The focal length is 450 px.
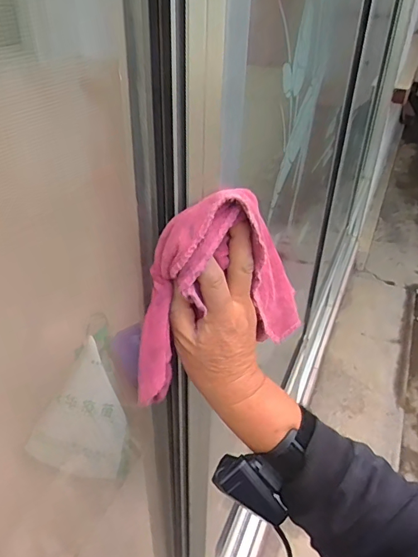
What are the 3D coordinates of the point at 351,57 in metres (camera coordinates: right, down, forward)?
(0.292, -0.452, 0.911)

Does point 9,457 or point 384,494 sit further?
point 9,457

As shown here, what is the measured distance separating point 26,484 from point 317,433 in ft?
5.936

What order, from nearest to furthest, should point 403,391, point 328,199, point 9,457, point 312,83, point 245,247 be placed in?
point 245,247 → point 312,83 → point 328,199 → point 9,457 → point 403,391

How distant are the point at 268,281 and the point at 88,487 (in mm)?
1421

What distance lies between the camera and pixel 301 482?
379 mm

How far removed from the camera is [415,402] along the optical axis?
2526mm

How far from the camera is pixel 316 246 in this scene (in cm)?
123.6

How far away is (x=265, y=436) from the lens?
1.270ft

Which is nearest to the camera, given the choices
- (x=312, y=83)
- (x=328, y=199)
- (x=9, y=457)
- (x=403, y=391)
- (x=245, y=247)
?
(x=245, y=247)

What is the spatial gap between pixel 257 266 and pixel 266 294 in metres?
0.043

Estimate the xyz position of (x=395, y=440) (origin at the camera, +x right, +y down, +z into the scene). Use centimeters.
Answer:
(89.1, 77.1, 212.4)

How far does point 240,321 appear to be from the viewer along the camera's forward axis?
372mm

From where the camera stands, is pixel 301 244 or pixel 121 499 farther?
pixel 121 499

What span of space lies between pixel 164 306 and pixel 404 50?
2.469 m

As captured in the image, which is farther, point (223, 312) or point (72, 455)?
point (72, 455)

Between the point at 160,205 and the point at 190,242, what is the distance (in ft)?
0.182

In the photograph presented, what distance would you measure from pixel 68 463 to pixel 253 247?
146.3 centimetres

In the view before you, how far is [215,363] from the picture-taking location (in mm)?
369

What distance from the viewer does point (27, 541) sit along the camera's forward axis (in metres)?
1.749

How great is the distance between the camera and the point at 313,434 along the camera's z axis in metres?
0.395

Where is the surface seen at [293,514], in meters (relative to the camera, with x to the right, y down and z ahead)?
(0.076, 0.210, 0.397)

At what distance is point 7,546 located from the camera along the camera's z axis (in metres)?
1.733
